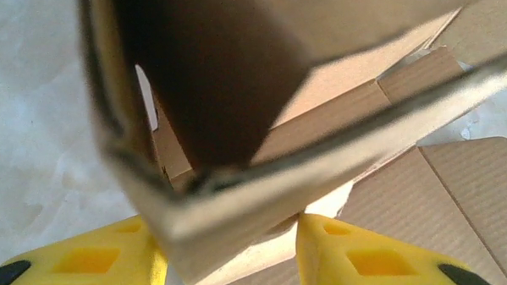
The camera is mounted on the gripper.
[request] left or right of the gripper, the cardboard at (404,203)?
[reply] Right
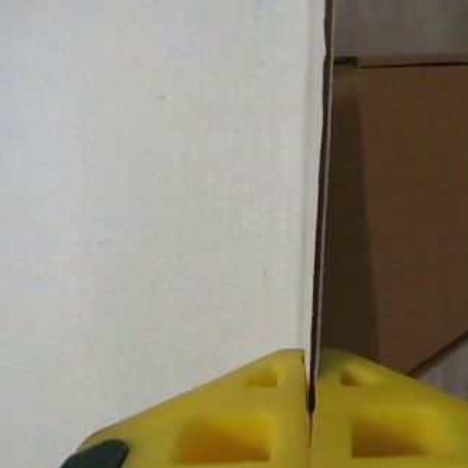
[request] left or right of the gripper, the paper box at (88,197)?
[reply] Left
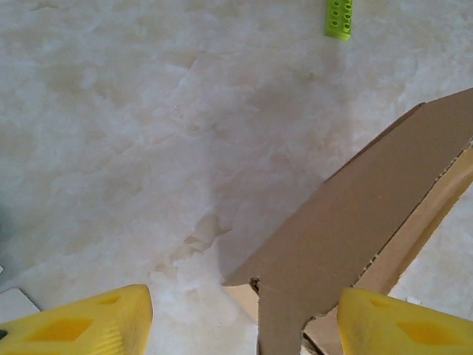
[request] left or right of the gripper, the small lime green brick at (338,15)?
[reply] Right
